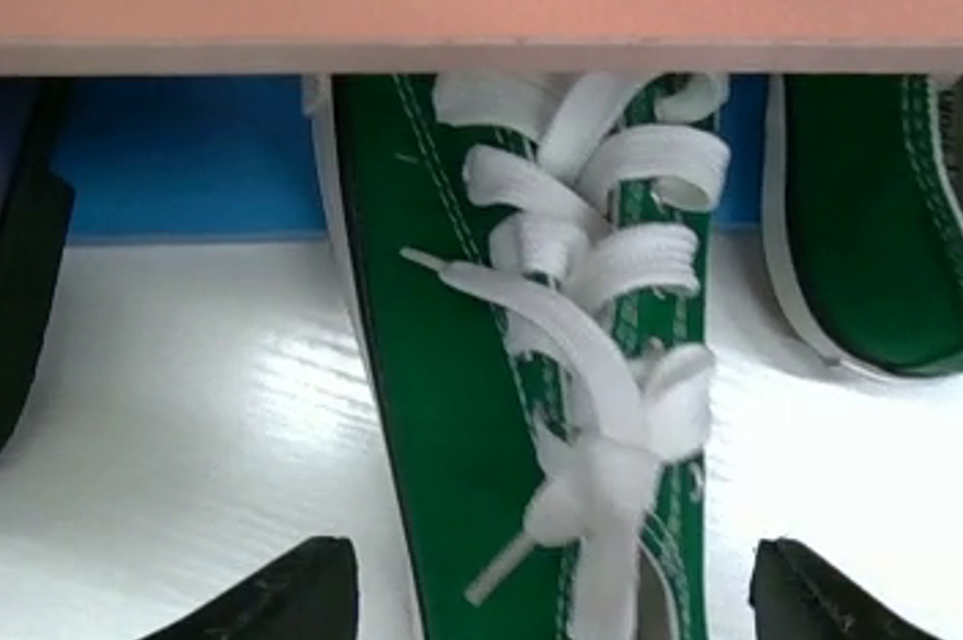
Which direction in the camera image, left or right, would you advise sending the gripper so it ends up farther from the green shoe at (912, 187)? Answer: left
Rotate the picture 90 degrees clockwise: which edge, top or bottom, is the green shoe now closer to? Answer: bottom
